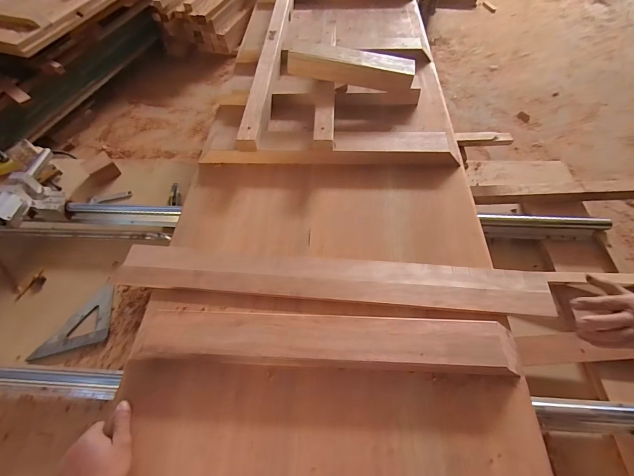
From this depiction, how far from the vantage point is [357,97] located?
0.916 m

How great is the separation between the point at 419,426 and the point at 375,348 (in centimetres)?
12.3

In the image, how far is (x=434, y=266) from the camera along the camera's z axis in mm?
622

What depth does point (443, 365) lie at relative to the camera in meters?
0.505

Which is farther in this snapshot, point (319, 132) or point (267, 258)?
point (319, 132)

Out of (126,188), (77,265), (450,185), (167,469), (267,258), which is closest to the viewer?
(167,469)

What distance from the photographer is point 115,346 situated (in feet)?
2.552

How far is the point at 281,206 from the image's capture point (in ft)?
2.456

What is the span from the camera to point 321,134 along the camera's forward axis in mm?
758

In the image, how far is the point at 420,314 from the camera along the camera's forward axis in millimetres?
580

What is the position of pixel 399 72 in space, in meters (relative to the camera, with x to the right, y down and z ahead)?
(0.203, -0.408, 0.829)

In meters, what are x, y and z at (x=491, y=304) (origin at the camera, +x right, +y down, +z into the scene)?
(0.311, 0.119, 0.598)

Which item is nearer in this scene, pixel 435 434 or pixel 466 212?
pixel 435 434

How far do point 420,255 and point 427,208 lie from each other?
12.5 cm

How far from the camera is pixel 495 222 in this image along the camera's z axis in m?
0.907

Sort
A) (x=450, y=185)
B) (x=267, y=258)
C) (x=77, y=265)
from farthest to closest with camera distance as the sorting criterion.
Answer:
(x=77, y=265)
(x=450, y=185)
(x=267, y=258)

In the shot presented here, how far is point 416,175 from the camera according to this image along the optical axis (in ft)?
2.499

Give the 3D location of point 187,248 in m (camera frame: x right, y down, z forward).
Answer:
(-0.260, 0.021, 0.674)

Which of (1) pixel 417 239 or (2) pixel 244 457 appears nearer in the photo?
(2) pixel 244 457

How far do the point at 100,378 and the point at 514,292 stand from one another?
0.870 m

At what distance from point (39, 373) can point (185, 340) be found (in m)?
0.465

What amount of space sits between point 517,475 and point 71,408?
81.6 centimetres

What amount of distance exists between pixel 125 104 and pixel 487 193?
2558 millimetres
